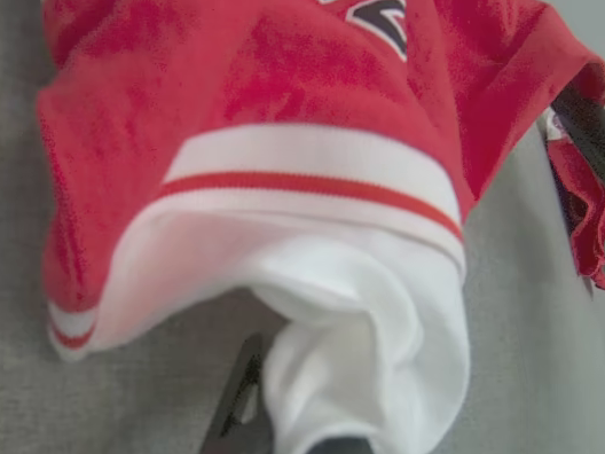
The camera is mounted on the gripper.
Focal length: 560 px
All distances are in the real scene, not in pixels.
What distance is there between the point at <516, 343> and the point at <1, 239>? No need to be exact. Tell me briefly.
Somewhere around 30 cm.
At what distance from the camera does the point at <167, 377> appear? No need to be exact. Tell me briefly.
Depth: 13 cm.
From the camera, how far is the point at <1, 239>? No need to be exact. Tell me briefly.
11 cm, roughly.
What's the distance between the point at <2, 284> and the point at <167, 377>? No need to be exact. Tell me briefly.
About 4 cm.
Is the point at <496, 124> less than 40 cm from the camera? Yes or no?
Yes
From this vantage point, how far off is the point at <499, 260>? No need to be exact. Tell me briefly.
Somewhere near 34 cm.
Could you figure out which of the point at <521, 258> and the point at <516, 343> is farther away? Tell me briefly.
The point at <521, 258>, I'd say.
